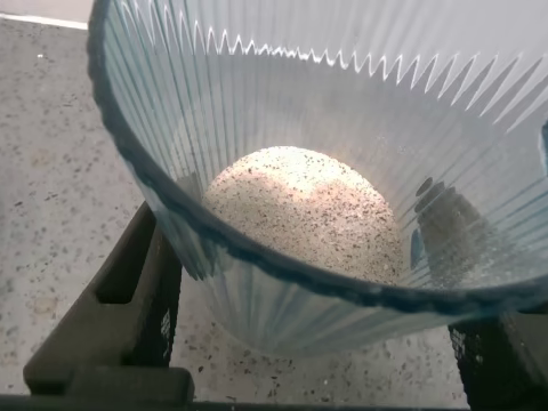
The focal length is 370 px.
Question: Estimate the real-world distance between the surface at x=62, y=314 and the surface at x=113, y=295. Roughly is fine. Spell it out.
Answer: fourteen centimetres

Question: Judging from the image, how far is the surface at x=65, y=222 from the surface at x=2, y=316? Roughly is fine. Spell it out.
Answer: six centimetres

Question: Is the surface at x=62, y=314 nearer than 10 centimetres to the camera or not? True or false?
Answer: false

Question: More than 6 centimetres between the camera and the surface at x=113, y=295? True or false?
Answer: true

